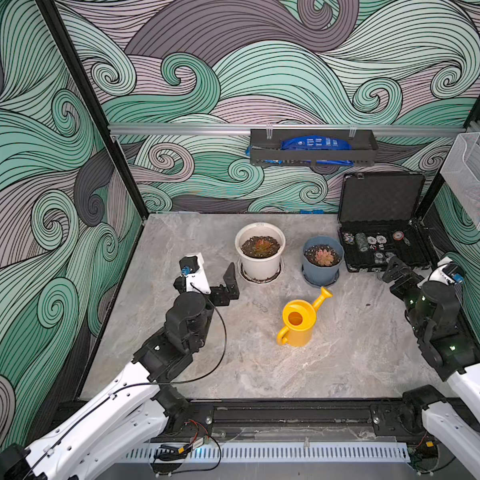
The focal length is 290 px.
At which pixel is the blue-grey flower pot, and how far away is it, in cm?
(323, 276), 96.8 cm
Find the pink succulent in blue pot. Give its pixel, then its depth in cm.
(323, 257), 95.8 cm
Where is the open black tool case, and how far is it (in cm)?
(378, 211), 112.3 cm
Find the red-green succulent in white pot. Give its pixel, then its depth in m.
(257, 247), 0.979 m
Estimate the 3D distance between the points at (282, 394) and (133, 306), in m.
0.55
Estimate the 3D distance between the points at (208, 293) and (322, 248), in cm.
49.5
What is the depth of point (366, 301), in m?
0.96
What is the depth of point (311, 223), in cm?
121.1
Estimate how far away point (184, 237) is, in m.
1.16
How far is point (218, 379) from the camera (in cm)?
81.6
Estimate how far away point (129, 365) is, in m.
0.51
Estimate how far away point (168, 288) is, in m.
1.00
